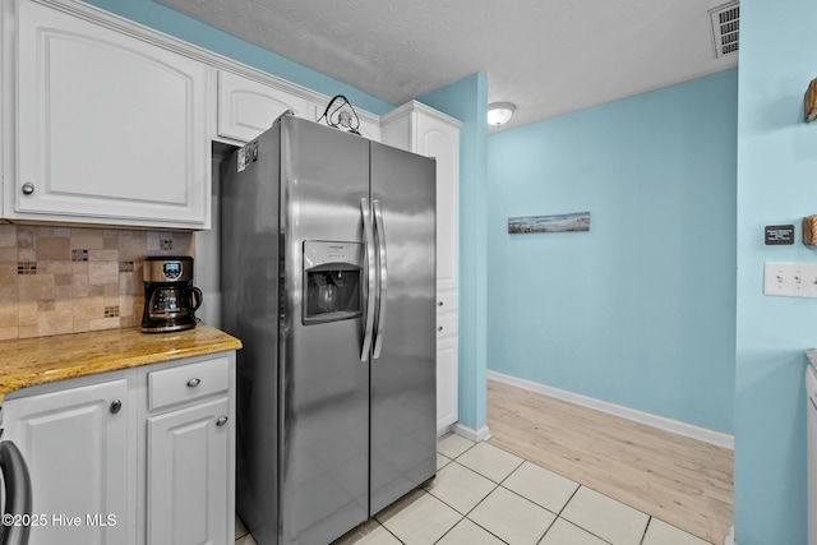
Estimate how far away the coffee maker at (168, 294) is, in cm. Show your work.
Edge pixels: (171, 256), (171, 332)
Actual size ≈ 35.1 cm
Apparent size = 332 - 256 = 76 px
Focal length ≈ 350 px
Distance = focal length × actual size / apparent size = 350 × 35.1 / 76 = 161.6 cm
